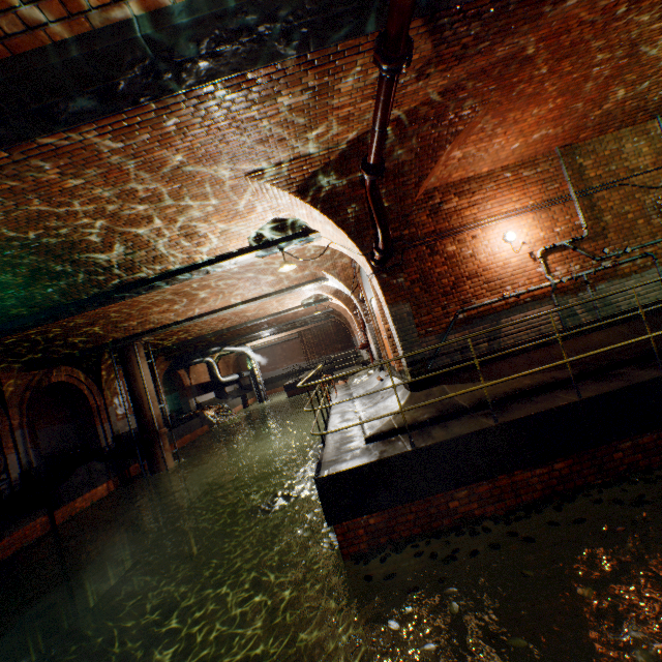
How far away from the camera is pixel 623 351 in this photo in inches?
236

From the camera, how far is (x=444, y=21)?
333 cm

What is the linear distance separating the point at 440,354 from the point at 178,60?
6277mm

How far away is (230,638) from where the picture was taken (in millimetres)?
9508

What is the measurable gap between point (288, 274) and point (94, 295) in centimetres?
568

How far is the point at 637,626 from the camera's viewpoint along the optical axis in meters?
4.60

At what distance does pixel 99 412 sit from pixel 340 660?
15933mm

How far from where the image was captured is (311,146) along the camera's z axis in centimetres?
509

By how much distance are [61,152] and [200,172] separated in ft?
5.57

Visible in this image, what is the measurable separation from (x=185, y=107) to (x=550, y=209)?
7.31m

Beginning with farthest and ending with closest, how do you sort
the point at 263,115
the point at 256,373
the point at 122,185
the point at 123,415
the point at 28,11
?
the point at 256,373 → the point at 123,415 → the point at 122,185 → the point at 263,115 → the point at 28,11

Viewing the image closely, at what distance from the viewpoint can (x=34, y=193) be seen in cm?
422

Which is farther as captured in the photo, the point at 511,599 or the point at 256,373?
the point at 256,373

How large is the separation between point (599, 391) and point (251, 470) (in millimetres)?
23840

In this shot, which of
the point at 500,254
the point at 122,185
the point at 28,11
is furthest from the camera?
the point at 500,254

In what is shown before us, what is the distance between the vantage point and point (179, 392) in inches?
1054

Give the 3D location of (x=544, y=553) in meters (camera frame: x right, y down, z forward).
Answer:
(3.02, 3.15, 4.68)

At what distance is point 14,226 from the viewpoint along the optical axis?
15.8 feet

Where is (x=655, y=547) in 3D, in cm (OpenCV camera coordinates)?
(455, 304, 464)

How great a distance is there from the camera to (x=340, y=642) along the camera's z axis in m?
7.62

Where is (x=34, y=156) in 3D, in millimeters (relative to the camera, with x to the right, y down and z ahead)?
(-3120, -1835, 3484)

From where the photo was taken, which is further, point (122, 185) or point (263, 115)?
point (122, 185)
